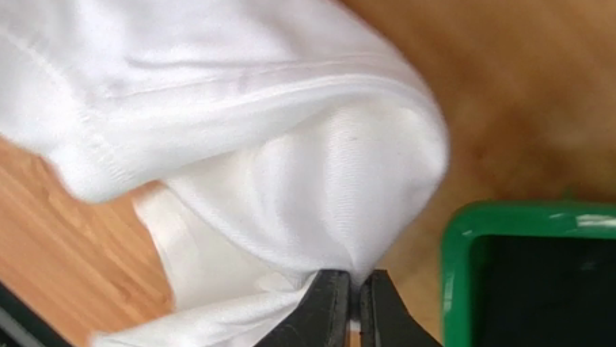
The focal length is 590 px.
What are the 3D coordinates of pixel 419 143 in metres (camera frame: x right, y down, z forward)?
(0.029, -0.008, 0.149)

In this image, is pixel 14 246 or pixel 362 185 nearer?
pixel 362 185

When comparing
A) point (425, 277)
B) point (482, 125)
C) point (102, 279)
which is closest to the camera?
point (482, 125)

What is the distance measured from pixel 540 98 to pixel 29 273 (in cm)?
31.1

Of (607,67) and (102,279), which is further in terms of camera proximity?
(102,279)

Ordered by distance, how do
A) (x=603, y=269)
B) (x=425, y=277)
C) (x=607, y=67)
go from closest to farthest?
(x=603, y=269), (x=607, y=67), (x=425, y=277)

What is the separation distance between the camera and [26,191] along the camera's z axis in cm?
35.2

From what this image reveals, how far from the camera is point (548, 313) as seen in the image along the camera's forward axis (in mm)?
224

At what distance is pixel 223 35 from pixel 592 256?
158mm

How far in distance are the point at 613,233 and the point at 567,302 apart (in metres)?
0.043

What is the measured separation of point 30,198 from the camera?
352mm

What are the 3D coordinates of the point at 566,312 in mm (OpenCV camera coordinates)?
(104, 56, 223)

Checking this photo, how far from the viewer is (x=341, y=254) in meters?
0.147

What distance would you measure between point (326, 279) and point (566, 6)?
0.577 ft

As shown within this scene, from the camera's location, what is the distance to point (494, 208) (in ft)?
0.681

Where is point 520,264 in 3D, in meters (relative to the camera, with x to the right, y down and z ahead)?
(0.083, 0.036, 0.220)

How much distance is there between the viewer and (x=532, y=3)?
0.240 m

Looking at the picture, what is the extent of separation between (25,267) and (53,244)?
0.030 metres

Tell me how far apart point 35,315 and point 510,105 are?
315 mm

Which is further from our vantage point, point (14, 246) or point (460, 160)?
point (14, 246)

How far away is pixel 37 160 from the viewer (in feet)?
1.125

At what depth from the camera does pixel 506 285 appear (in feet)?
0.728

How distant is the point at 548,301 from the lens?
0.223 m
